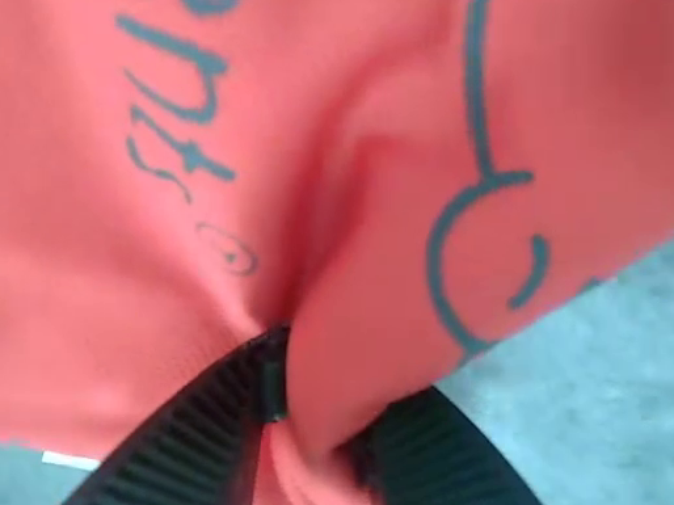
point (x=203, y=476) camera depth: 0.090 meters.
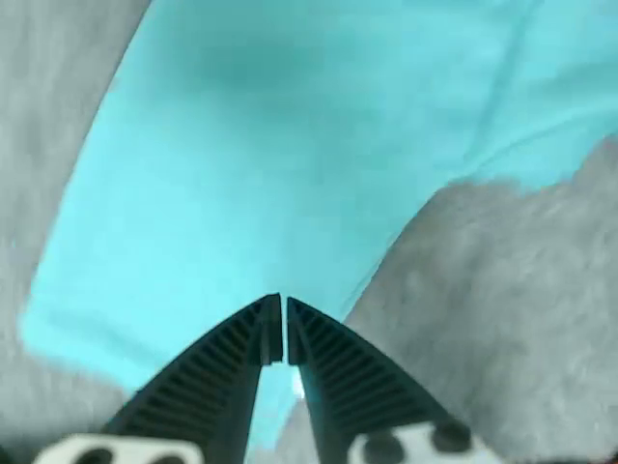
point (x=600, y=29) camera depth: 0.179 meters.
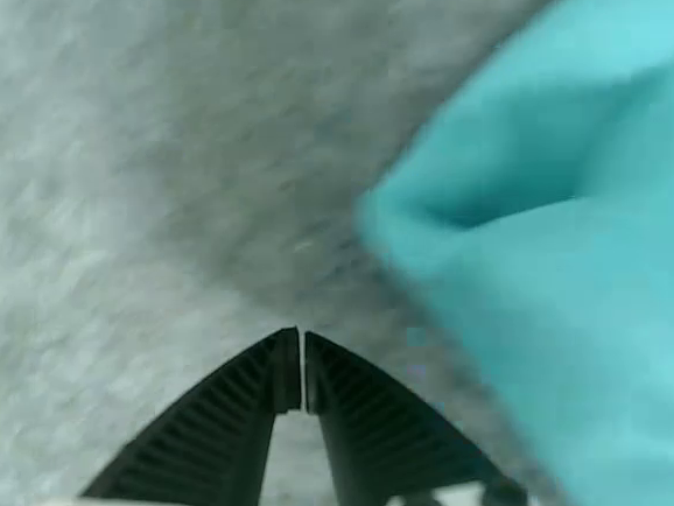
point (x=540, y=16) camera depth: 0.114 meters.
